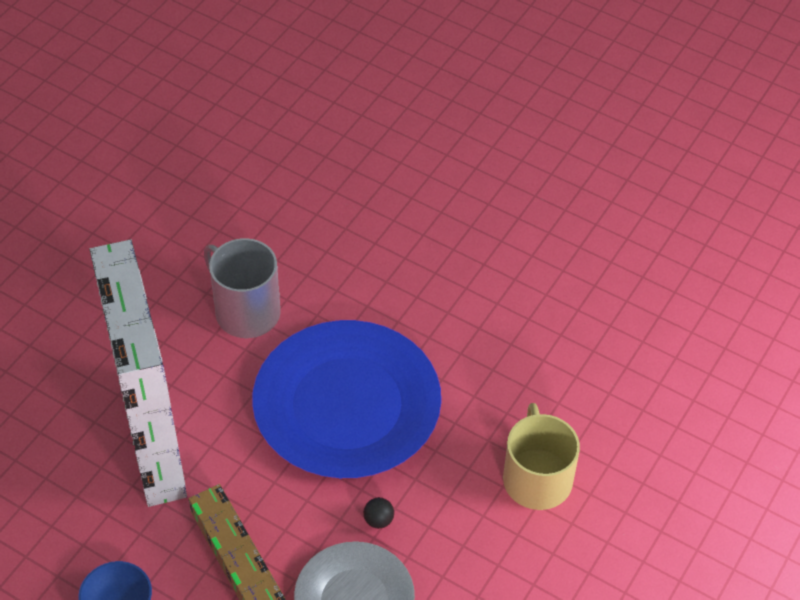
- What is the distance between the camera and the box at (139,371)?
(a) 1.82 meters
(b) 2.84 meters
- (a)
- How far off is the mug at (243,273) from whoever took this picture?
(a) 2.24 meters
(b) 1.07 meters
- (a)
- What distance is there between the mug at (243,273) and the box at (139,371)?
(a) 0.84 meters
(b) 0.45 meters
(c) 0.12 meters
(d) 0.24 meters
- (b)
- Tell me the depth offset from the surface at (165,402) to the surface at (426,233).
(a) 0.45 meters
(b) 0.05 meters
(c) 0.11 meters
(d) 0.22 meters
- (a)
- From the camera, how far is the surface at (160,291)?
(a) 4.20 meters
(b) 1.22 meters
(c) 7.81 meters
(d) 2.26 meters
- (d)
